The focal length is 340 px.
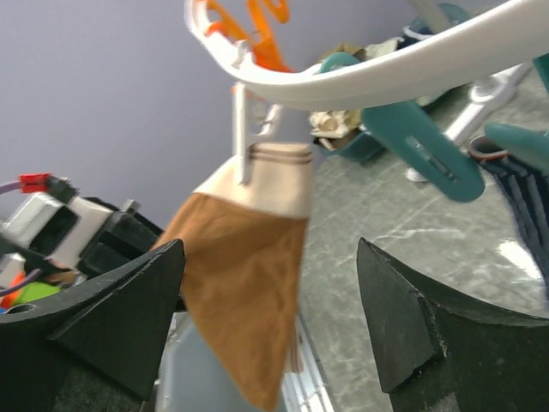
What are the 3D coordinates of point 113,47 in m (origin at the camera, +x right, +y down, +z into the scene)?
(-0.349, -0.326, 0.696)

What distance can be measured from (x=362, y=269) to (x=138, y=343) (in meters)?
0.09

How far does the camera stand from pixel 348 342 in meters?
0.55

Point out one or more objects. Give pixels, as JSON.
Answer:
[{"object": "tan-brown underwear", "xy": [248, 283]}]

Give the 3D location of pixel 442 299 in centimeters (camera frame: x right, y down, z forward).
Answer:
(3.9, 2.3, 8.0)

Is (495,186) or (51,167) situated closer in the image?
(495,186)

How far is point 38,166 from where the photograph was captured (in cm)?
76.7

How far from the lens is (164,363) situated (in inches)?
42.82

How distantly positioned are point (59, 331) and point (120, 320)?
2.5 centimetres

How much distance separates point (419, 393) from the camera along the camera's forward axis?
8.0cm

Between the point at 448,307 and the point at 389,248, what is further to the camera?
the point at 389,248

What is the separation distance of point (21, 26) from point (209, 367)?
851mm

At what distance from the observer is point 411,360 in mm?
84

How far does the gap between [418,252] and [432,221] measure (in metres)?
0.06

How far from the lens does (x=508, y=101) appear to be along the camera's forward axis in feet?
1.73

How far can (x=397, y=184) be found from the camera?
0.64m

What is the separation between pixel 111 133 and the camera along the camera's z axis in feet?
2.52

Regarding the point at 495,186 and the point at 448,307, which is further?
the point at 495,186
